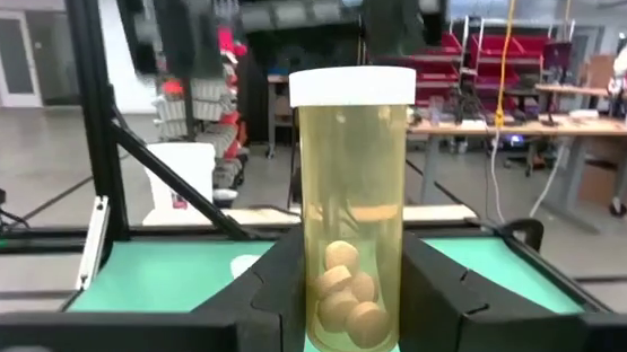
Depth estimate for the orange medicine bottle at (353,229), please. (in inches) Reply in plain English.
The distance from the camera to the orange medicine bottle at (353,229) is 3.0 inches.
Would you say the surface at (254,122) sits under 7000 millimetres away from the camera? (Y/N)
Y
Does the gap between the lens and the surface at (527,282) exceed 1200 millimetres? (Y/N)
N
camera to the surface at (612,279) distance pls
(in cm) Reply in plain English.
The surface at (612,279) appears at a camera distance of 213.1 centimetres.
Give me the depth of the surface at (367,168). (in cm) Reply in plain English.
The surface at (367,168) is at a depth of 7.2 centimetres.
